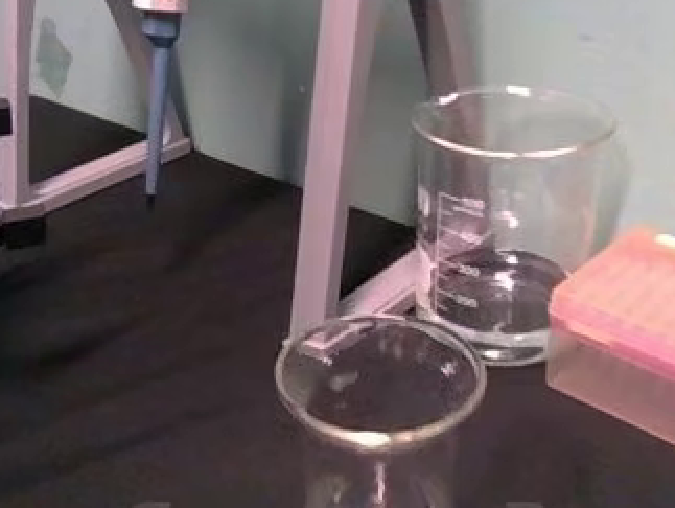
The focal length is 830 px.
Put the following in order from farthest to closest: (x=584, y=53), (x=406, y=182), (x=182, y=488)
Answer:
(x=406, y=182) > (x=584, y=53) > (x=182, y=488)

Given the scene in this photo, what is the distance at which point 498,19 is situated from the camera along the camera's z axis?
0.448m

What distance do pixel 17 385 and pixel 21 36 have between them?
0.249m

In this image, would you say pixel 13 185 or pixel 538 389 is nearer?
pixel 538 389

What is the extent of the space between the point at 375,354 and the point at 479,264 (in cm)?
20.5

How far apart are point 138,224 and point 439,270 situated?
0.806ft

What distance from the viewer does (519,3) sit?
437 mm

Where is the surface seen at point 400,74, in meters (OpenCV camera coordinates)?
(0.038, -0.110, 0.507)

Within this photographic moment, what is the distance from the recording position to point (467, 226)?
382 mm

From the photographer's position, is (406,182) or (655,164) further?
(406,182)

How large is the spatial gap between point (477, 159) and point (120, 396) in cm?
20.6

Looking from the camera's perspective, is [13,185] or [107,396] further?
[13,185]

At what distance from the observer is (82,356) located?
43.1 centimetres

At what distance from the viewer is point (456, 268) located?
1.300 ft

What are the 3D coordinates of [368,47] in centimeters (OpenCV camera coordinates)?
(1.4, -9.2, 36.8)

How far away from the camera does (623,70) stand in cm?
41.3

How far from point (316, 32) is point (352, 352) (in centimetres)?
39.0

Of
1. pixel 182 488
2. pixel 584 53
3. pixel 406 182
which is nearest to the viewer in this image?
pixel 182 488

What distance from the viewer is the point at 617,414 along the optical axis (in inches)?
14.93

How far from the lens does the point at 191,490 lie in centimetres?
34.6

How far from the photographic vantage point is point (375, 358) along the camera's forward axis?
19.4cm

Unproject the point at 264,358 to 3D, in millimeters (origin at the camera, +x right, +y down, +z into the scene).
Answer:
(-38, 54, 426)

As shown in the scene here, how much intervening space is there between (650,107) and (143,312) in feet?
0.953
